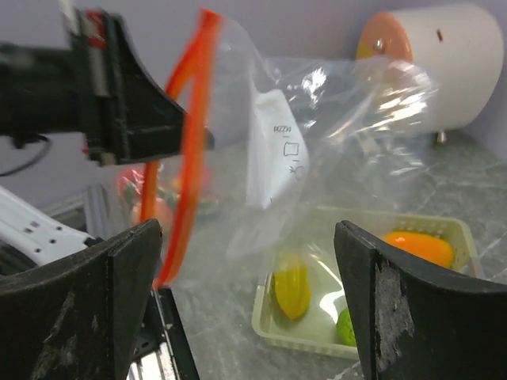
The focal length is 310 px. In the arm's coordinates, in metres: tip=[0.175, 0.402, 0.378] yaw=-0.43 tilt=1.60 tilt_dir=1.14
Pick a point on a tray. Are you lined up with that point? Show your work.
Tray: at (319, 328)
Going straight down, the gripper lands at: (283, 374)
Error right in the image ≈ 0.057 m
Error up in the image ≈ 0.058 m
Image right, in the arm's axes = (cos(yaw), sin(yaw)) = (cos(-0.43), sin(-0.43)) = (0.909, -0.417)
Image up, in the arm's axes = (-sin(yaw), cos(yaw)) = (0.417, 0.909)
Move = error right × image right + error up × image up = 0.057 × (0.909, -0.417) + 0.058 × (0.417, 0.909) = (0.076, 0.029) m
New position = tip + move = (0.175, 0.402) + (0.076, 0.029) = (0.251, 0.431) m
Length of the move = √(0.076² + 0.029²) = 0.081 m
Lined up (within 0.02 m)? 0.081 ≥ 0.02, so no
